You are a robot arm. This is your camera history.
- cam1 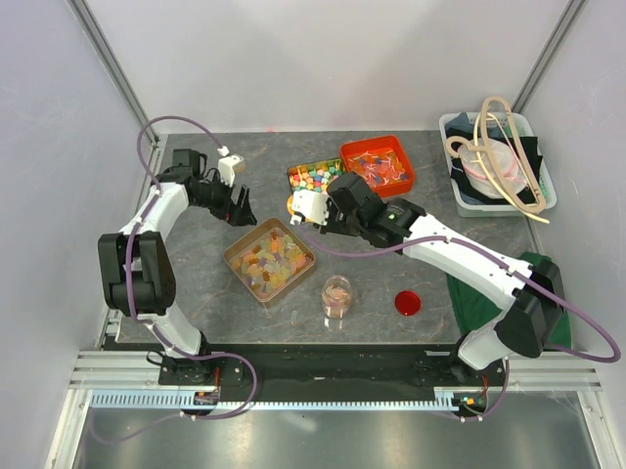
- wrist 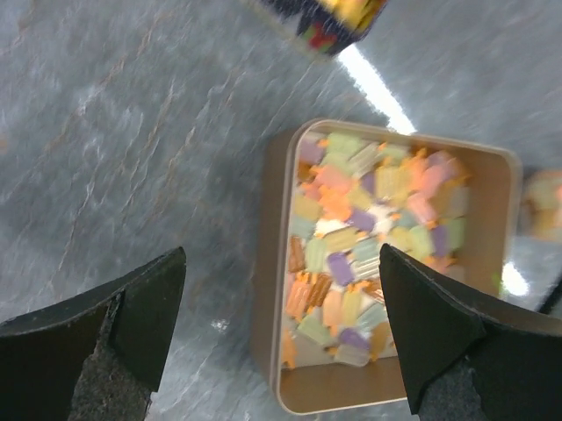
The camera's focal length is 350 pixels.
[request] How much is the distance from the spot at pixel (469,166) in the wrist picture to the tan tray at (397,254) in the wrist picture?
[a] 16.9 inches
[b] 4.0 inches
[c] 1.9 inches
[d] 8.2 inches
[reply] [d]
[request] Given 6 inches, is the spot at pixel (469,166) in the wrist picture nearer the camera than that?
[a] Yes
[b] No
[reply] [b]
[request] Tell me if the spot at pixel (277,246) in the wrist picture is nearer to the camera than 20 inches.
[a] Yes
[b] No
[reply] [a]
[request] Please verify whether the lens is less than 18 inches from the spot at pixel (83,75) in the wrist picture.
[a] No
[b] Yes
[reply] [b]
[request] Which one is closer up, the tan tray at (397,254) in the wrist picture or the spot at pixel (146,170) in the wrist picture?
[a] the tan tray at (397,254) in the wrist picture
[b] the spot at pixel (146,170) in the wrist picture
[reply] [a]
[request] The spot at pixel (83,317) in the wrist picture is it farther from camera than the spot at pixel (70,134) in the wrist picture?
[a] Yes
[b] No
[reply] [b]
